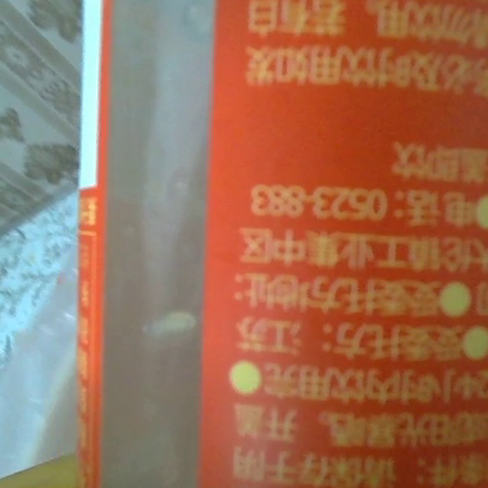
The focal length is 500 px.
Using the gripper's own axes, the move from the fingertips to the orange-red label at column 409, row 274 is 8 mm to the right, 51 mm up and 29 mm back.
